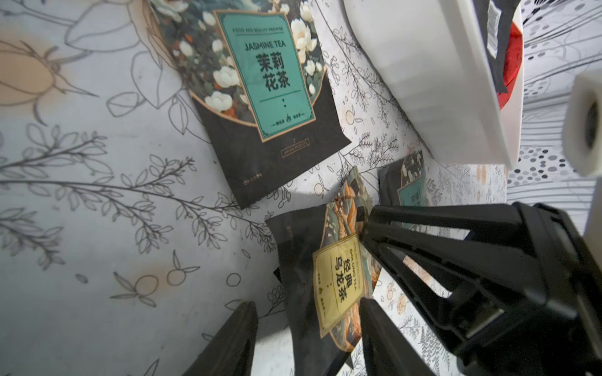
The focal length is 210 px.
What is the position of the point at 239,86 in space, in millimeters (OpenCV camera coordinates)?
(-28, -41, 90)

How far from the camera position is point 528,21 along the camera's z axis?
463mm

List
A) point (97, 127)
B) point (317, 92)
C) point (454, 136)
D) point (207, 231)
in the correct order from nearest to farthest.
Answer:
point (97, 127) < point (207, 231) < point (317, 92) < point (454, 136)

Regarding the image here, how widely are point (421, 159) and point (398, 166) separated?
50 mm

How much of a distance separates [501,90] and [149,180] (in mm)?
230

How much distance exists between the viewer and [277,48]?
10.1 cm

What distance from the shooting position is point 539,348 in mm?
97

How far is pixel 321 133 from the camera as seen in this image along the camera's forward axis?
123 millimetres

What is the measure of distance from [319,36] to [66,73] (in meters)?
0.12

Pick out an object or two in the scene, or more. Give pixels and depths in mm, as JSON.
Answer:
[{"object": "grey floral tabletop", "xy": [97, 325], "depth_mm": 66}]

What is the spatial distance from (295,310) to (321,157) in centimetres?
7.5

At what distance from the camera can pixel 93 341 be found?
0.07 metres

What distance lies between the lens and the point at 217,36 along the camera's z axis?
8.4 centimetres

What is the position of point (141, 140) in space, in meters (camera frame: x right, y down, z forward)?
(-0.056, -0.016, 0.073)

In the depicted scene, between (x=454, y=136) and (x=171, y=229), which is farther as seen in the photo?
(x=454, y=136)

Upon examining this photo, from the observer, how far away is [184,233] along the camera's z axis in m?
0.08

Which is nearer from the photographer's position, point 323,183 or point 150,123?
point 150,123

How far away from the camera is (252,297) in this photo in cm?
10.0
